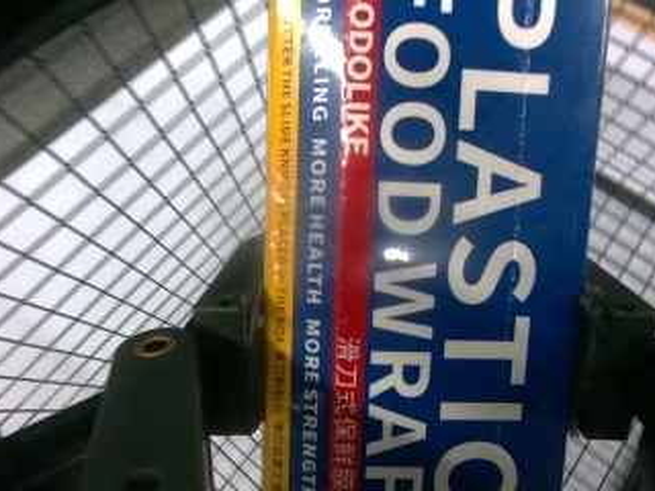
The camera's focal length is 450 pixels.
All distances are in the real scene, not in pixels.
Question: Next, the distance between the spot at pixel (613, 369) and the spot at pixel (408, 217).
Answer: roughly 0.036 m

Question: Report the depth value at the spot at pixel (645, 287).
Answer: About 0.217 m from the camera.

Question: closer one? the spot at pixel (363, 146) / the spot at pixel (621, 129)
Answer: The spot at pixel (363, 146) is nearer the lens.

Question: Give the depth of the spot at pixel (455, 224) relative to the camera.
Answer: 0.063 m or so.

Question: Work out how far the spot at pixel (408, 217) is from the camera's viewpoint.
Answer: It's about 0.063 m away.

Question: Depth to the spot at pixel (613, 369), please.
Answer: That's 0.060 m.

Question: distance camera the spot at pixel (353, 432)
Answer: The spot at pixel (353, 432) sits about 0.066 m away.

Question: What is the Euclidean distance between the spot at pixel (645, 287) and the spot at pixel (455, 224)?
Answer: approx 0.214 m

